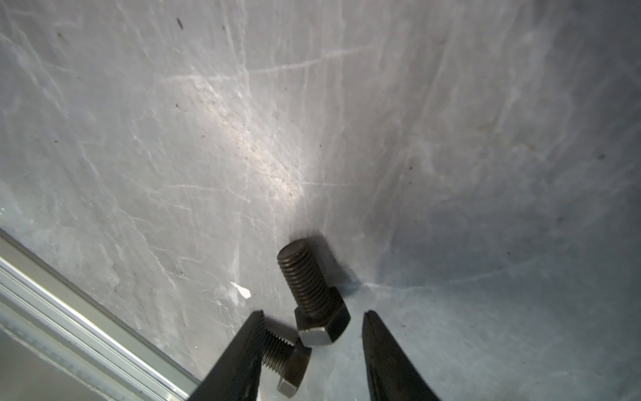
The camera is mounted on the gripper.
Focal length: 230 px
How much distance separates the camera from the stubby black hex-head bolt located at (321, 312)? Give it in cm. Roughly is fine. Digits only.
10
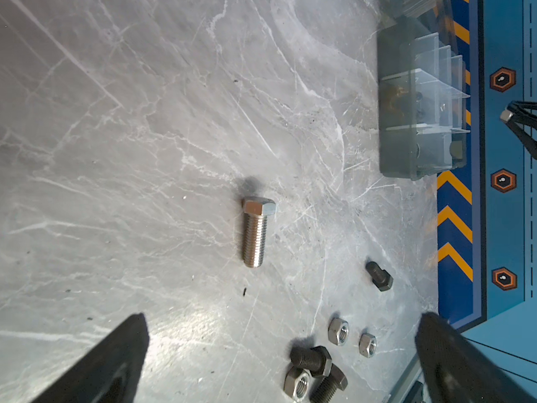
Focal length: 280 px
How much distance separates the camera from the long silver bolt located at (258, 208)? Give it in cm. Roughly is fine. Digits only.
21
